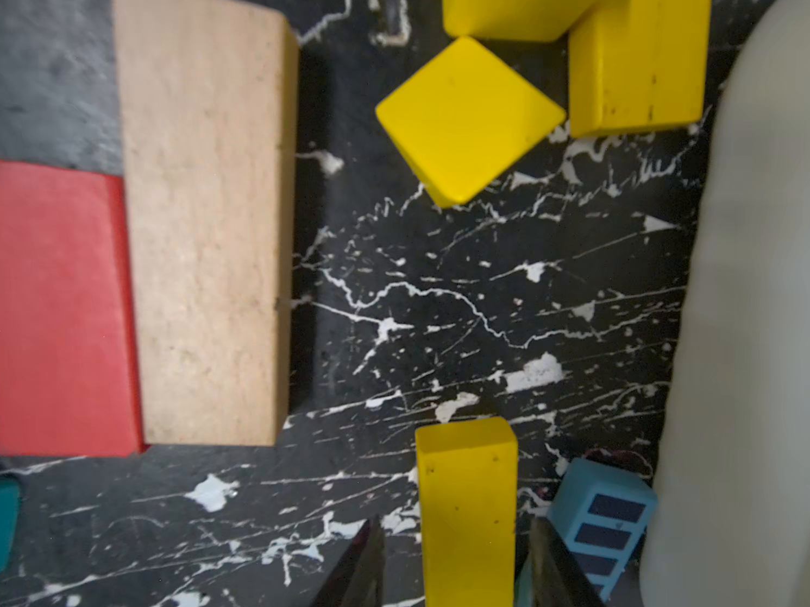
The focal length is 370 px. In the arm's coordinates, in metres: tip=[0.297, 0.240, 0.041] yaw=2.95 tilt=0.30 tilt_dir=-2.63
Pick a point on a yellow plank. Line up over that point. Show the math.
Yellow plank: pixel (464, 454)
Spot straight below the gripper: (450, 500)
Gap right in the picture ~ 0.004 m
Gap up in the picture ~ 0.014 m
Picture right, in the arm's axes = (cos(yaw), sin(yaw)) = (cos(2.95), sin(2.95)) = (-0.982, 0.190)
Picture up, in the arm's axes = (-sin(yaw), cos(yaw)) = (-0.190, -0.982)
Move = gap right * picture right + gap up * picture up = 0.004 * (-0.982, 0.190) + 0.014 * (-0.190, -0.982) = (-0.007, -0.013) m
New position = tip + move = (0.297, 0.240) + (-0.007, -0.013) = (0.290, 0.227) m
Distance to move = sqrt((-0.007)**2 + (-0.013)**2) = 0.015 m
Lined up before the move (within 0.02 m)? 0.015 < 0.02, so yes
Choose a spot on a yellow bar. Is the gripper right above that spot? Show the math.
Yellow bar: pixel (638, 42)
Spot straight below the gripper: (450, 500)
Gap right in the picture ~ 0.044 m
Gap up in the picture ~ 0.111 m
Picture right, in the arm's axes = (cos(yaw), sin(yaw)) = (cos(2.95), sin(2.95)) = (-0.982, 0.190)
Picture up, in the arm's axes = (-sin(yaw), cos(yaw)) = (-0.190, -0.982)
Move = gap right * picture right + gap up * picture up = 0.044 * (-0.982, 0.190) + 0.111 * (-0.190, -0.982) = (-0.064, -0.101) m
New position = tip + move = (0.297, 0.240) + (-0.064, -0.101) = (0.233, 0.139) m
Distance to move = sqrt((-0.064)**2 + (-0.101)**2) = 0.120 m
Lined up (within 0.02 m)? 0.120 >= 0.02, so no
